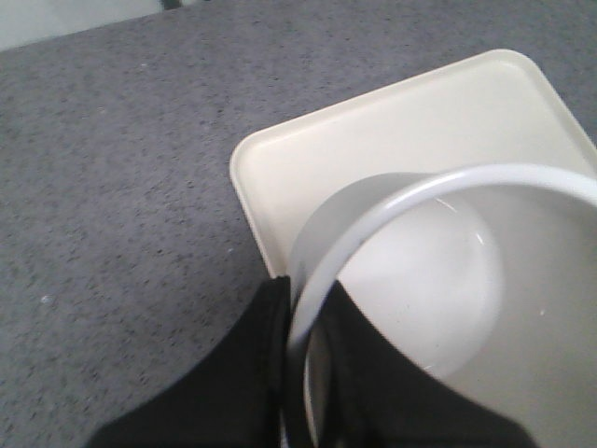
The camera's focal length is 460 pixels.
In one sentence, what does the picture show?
The picture shows a close-up of a white, round, cup-like container in front of a cream, round-cornered tray-like object on a dark speckled surface.
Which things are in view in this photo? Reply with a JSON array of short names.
["white round cup-like container", "cream tray-like object with rounded corners", "dark grey speckled surface", "dark blurry shape at the bottom edge"]
Give the depth of the mug at <447, 280> relative to the camera. (in centimetres) Reply in plain English.
Roughly 18.8 cm from the viewpoint.
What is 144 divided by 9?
144 divided by 9 is 16.
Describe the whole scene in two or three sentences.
A white, round, cup-like container is seen close up, with its curved rim filling much of the right side. Behind it, a cream tray-like object with rounded corners rests on a dark grey speckled surface. A dark, blurry shape covers part of the bottom edge.
How far away from the viewer does the point at <391, 120> sit? (in centimetres) Reply in plain English.
42.2 cm, roughly.
